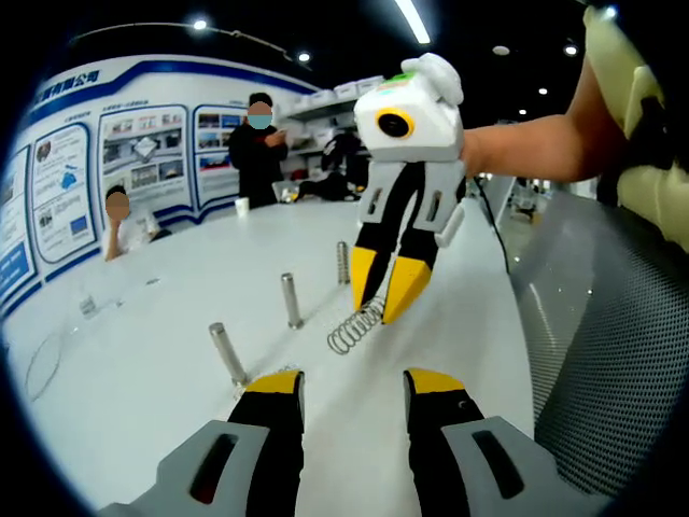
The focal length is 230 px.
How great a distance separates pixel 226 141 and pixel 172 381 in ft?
8.51

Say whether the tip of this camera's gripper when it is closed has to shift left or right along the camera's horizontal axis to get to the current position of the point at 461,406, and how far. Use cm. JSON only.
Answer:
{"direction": "right", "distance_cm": 3.8}

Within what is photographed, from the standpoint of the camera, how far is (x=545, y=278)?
0.22 metres

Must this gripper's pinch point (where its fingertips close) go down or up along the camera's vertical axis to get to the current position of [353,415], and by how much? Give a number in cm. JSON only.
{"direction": "down", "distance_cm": 4.4}

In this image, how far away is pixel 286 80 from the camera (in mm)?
2348

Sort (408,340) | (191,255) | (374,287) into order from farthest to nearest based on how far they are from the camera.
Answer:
(191,255) → (408,340) → (374,287)

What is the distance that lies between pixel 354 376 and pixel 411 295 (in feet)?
0.26

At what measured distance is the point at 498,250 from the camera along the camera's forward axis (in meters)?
0.41

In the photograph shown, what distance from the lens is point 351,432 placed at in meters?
0.12

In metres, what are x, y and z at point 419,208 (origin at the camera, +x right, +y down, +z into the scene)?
(0.051, -0.041, 0.158)

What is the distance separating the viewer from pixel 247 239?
573 millimetres

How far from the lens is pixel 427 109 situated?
0.11 meters

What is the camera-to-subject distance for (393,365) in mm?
173

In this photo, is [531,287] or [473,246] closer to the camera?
[531,287]

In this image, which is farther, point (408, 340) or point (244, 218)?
point (244, 218)

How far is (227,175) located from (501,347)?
104.32 inches

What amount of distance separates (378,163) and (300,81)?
365.5 cm

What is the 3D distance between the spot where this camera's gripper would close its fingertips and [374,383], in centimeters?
5.5

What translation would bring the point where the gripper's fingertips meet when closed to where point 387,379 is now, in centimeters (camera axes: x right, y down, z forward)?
(2.6, 3.1, 4.4)

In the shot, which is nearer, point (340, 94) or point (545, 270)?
point (545, 270)

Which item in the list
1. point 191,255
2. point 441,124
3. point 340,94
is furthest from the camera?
point 340,94

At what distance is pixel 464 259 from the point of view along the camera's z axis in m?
0.37

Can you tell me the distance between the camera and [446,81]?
10.7 centimetres

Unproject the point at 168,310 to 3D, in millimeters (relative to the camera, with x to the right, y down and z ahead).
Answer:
(-262, 67, 249)

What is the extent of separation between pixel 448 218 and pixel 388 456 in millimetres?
158

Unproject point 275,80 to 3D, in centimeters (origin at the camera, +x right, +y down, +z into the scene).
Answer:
(-99.3, -245.2, 218.7)

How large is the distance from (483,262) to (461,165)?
0.892 feet
